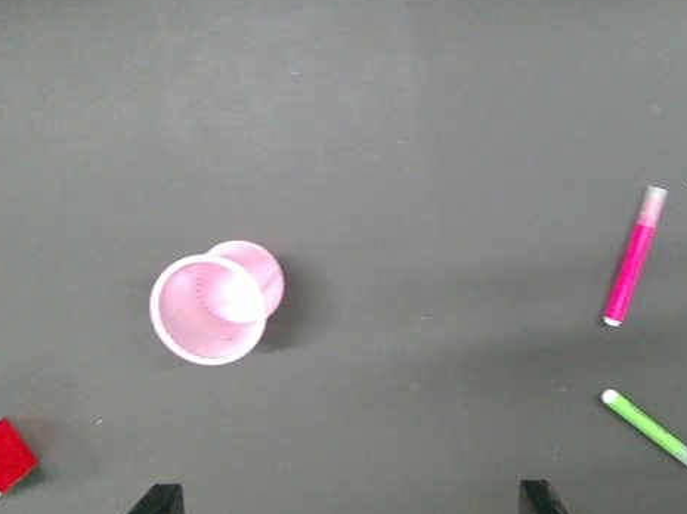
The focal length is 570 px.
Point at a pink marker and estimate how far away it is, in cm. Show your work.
Pixel: (640, 241)
Edges: (611, 326), (658, 188)
Apparent span = √((658 − 611)² + (326 − 188)²) = 146 px
Physical span ≈ 13.3 cm
Depth = focal length × physical span ÷ apparent span = 570 × 13.3 ÷ 146 = 51.9 cm
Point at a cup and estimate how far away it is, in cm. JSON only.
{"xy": [213, 300], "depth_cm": 54.2}
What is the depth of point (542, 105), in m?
0.50
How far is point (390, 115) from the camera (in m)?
0.51
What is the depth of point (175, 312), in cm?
47.9
